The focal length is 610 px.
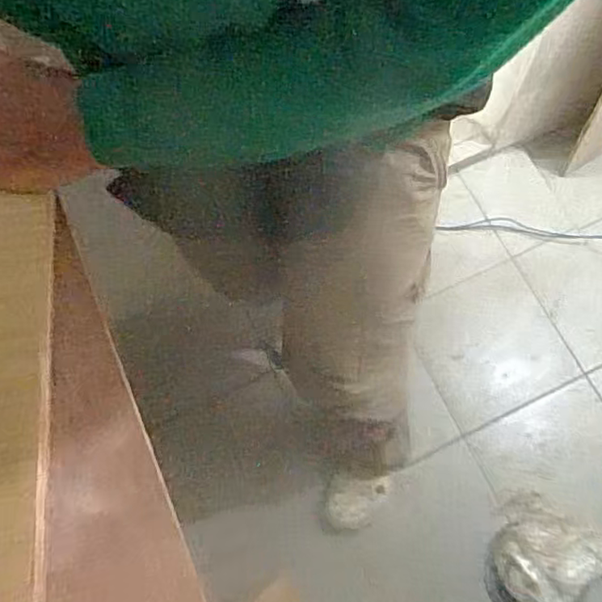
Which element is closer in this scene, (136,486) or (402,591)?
(136,486)

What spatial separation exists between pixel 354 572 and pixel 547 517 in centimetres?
40.3

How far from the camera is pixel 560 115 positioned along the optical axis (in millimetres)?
1365

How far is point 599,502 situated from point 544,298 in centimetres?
43.1

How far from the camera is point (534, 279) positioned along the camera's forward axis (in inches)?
53.18

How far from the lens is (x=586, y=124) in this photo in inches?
50.74

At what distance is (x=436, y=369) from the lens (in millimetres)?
1336

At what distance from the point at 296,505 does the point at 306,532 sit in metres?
0.056

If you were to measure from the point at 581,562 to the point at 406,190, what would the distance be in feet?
3.259

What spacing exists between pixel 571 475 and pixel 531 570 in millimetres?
209

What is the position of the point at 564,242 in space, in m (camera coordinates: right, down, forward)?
(0.602, -0.135, 1.366)

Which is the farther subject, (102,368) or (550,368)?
(550,368)

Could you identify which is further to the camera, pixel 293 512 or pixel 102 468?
pixel 293 512

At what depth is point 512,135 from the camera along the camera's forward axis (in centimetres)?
136.9

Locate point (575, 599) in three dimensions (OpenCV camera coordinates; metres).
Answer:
(0.517, 0.560, 1.149)

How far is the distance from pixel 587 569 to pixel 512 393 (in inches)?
13.97

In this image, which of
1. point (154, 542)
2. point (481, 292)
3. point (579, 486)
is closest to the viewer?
point (154, 542)

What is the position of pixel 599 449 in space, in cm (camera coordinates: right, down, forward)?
(62.4, 31.0, 126.1)

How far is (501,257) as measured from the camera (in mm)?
1373

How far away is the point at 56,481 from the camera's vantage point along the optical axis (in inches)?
16.12

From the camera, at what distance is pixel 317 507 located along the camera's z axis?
4.208 ft

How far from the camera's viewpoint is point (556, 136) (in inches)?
54.48

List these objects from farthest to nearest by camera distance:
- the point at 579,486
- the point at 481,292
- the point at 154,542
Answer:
the point at 481,292, the point at 579,486, the point at 154,542
